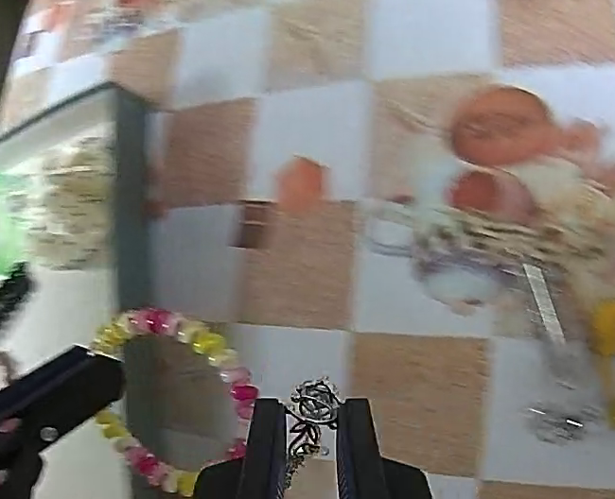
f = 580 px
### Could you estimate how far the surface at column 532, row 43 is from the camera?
258 millimeters

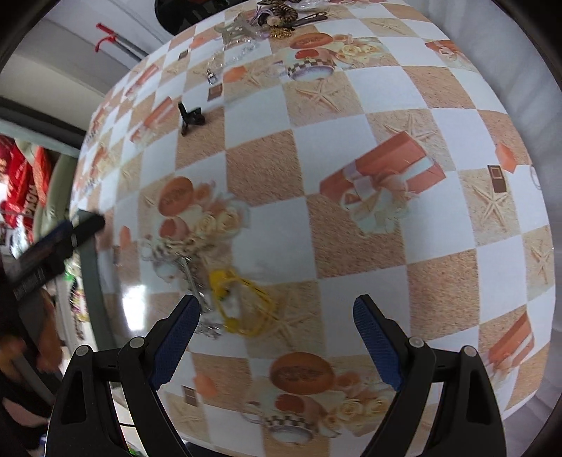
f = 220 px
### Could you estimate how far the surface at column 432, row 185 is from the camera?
130 millimeters

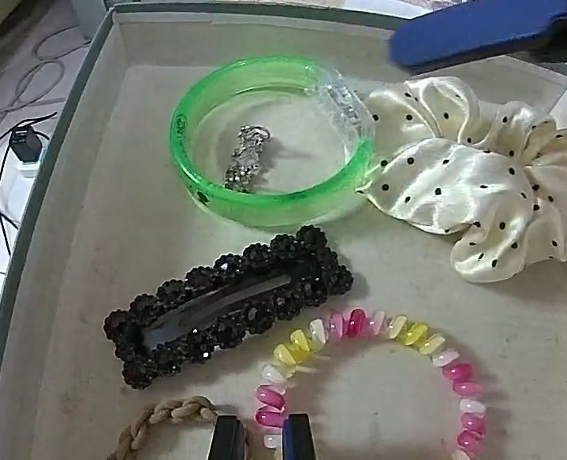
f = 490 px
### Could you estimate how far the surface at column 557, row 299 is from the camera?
167 millimeters

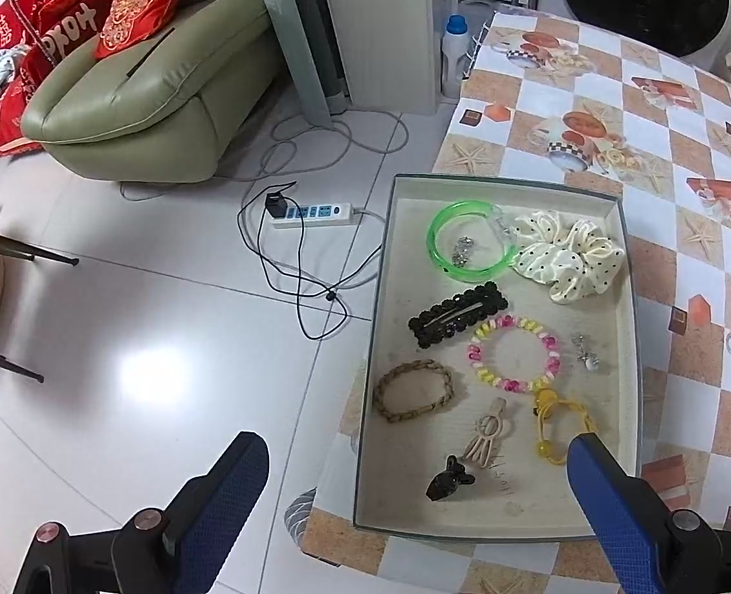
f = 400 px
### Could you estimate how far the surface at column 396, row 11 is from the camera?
812 millimeters

